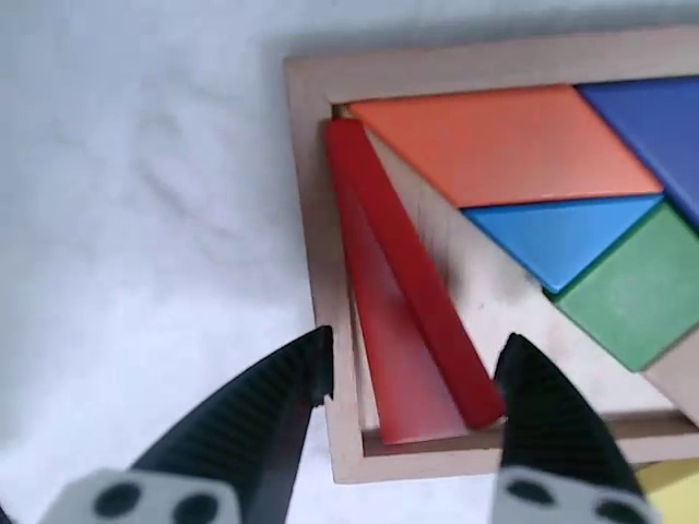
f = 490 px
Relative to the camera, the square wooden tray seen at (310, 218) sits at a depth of 12.5 cm.
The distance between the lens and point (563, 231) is 12.6 cm.
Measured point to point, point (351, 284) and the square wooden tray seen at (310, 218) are 2.2 cm apart.
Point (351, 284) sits 13.4 cm from the camera.
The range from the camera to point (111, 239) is 13.0 cm.
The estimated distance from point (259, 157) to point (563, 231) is 7.9 cm.
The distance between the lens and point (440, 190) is 12.3 cm.
